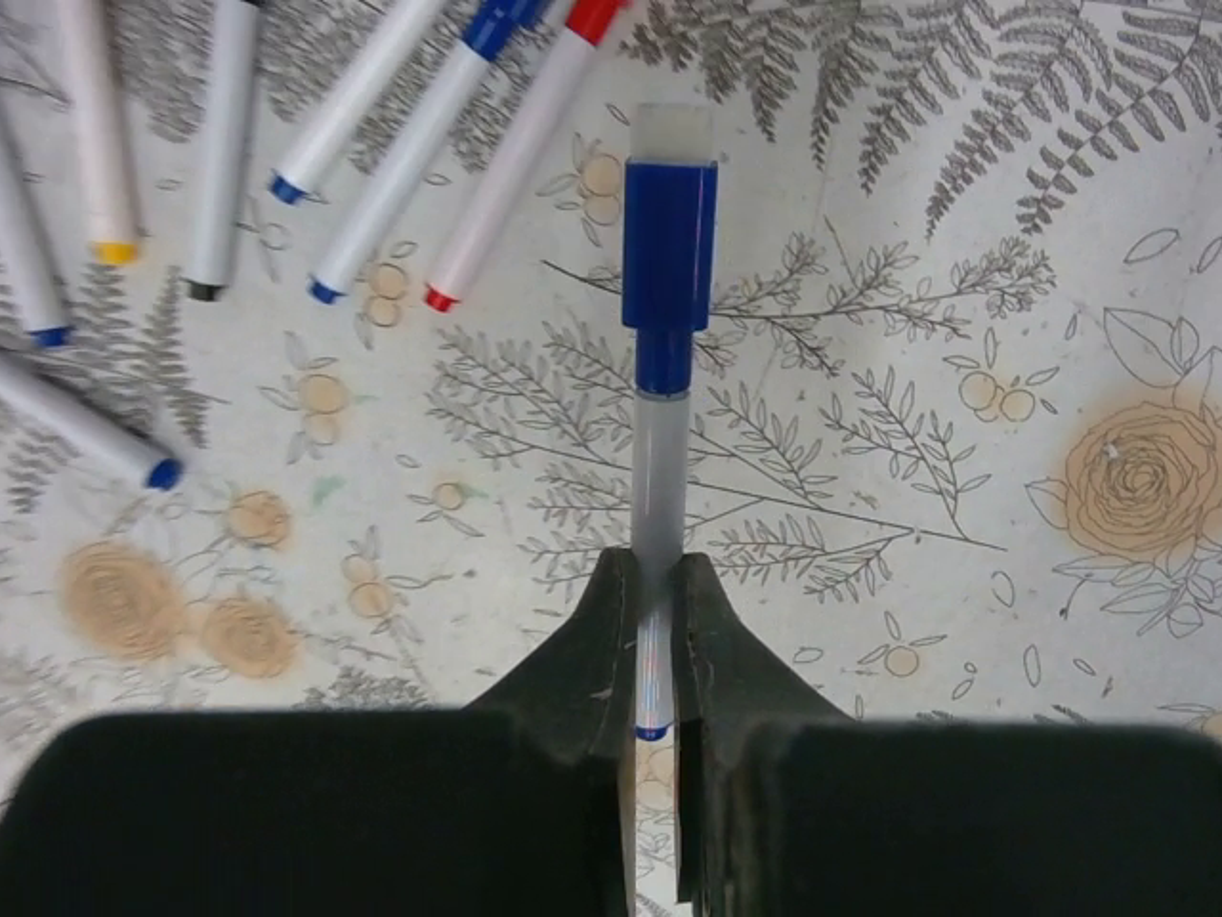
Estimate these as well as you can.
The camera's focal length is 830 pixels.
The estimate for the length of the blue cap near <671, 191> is 33 millimeters.
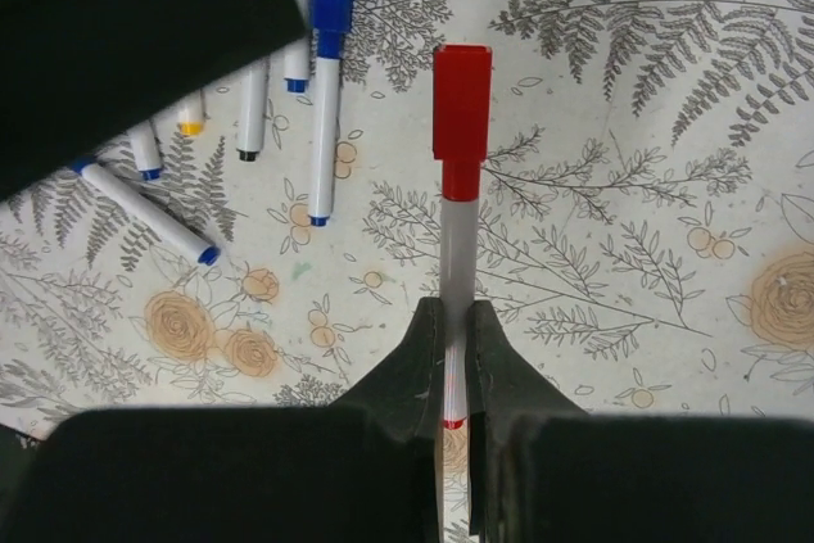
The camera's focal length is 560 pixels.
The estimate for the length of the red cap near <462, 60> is 34 millimeters.
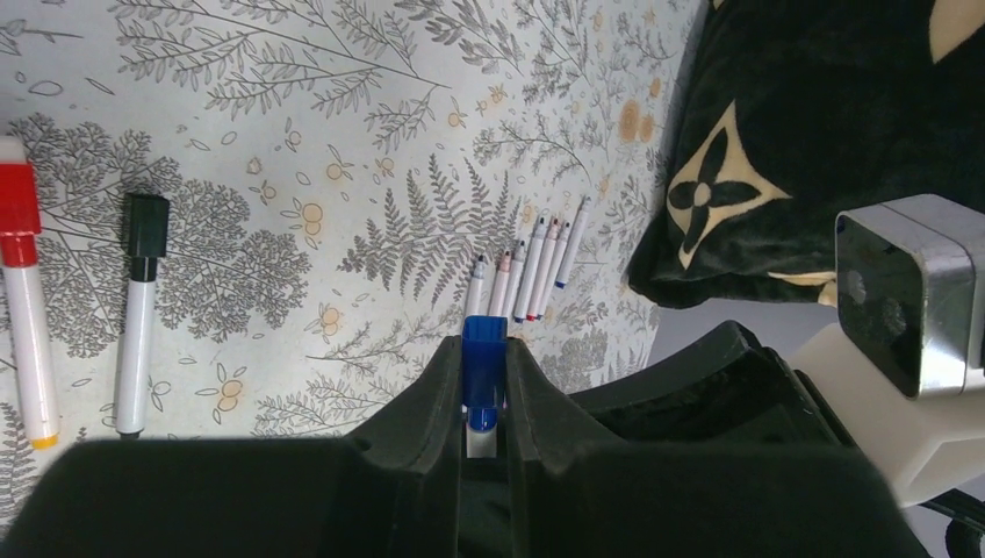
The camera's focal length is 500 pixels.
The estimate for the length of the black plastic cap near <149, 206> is 24 millimeters.
